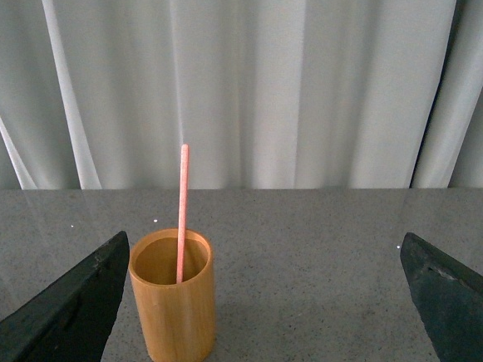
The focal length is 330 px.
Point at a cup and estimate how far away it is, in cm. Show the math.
Position in the image: (176, 312)
Edge pixels: (135, 297), (214, 293)
Size in pixels = sqrt((214 - 135)^2 + (297 - 293)^2) = 79 px
Physical size: about 7.5 cm
Depth = focal length * physical size / size in pixels = 330 * 7.5 / 79 = 31.3 cm
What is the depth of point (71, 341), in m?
0.073
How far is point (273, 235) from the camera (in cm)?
53.2
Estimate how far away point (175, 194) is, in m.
0.639
